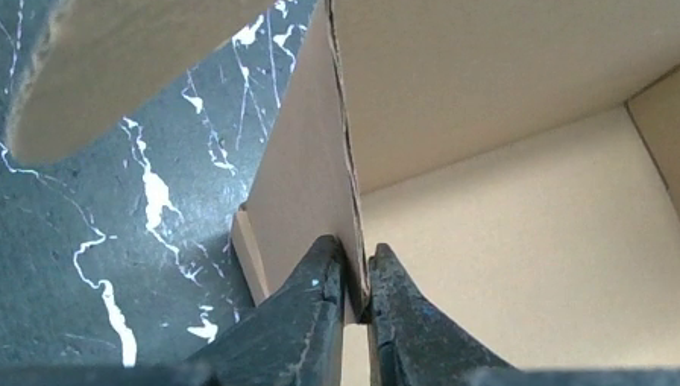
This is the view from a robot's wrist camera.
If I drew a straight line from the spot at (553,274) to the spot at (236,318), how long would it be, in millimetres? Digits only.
177
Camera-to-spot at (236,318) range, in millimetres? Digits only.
328
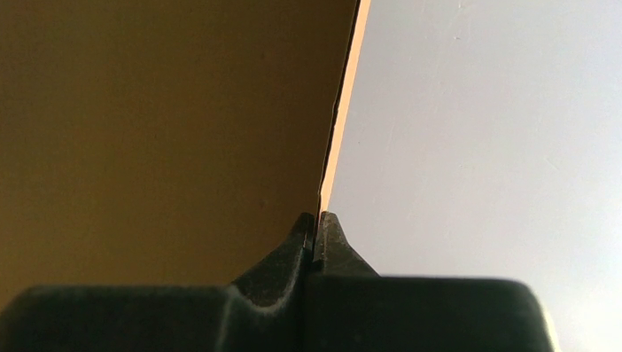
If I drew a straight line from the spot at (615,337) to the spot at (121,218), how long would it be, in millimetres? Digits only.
942
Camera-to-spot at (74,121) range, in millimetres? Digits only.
164
